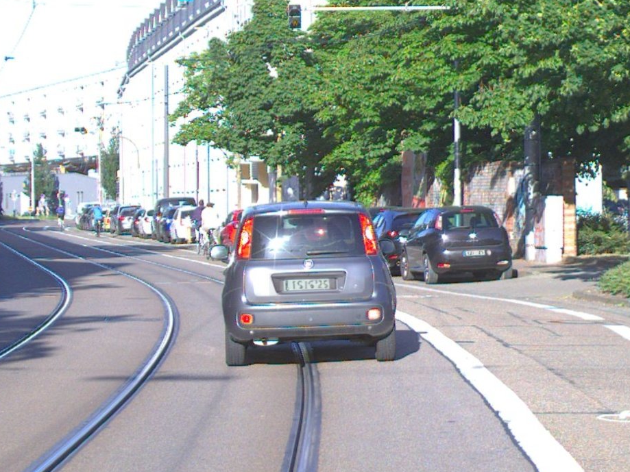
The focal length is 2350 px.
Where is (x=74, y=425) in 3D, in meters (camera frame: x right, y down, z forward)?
(-1.65, 1.29, 16.12)

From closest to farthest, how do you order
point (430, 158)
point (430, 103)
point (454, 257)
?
point (454, 257) → point (430, 103) → point (430, 158)

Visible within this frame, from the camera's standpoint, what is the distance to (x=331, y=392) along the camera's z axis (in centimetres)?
1894

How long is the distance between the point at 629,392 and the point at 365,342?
4.02 metres

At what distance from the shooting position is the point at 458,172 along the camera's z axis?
63333 millimetres

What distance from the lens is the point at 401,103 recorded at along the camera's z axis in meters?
60.7

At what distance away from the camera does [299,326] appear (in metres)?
20.9

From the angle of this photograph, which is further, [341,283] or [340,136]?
[340,136]

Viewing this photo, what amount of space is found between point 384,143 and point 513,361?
1649 inches

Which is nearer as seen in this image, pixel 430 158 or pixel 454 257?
pixel 454 257

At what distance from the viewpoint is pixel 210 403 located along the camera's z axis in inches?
706

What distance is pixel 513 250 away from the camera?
44892mm

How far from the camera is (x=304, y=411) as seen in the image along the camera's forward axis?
17.3m

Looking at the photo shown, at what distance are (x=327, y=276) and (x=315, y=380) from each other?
1.21 m

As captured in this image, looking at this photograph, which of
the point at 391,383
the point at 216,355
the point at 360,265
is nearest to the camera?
the point at 391,383

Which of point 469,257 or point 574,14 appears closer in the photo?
point 574,14

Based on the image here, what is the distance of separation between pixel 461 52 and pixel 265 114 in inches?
743

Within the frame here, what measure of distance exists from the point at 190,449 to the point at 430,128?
4782 cm

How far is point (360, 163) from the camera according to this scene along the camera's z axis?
7556cm

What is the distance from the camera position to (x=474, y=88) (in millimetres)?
53896

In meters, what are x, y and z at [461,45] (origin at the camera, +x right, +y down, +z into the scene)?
(3.37, -4.34, 53.81)

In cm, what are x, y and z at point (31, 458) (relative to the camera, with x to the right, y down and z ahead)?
(-169, 132, 1408)

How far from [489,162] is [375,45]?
12.3 meters
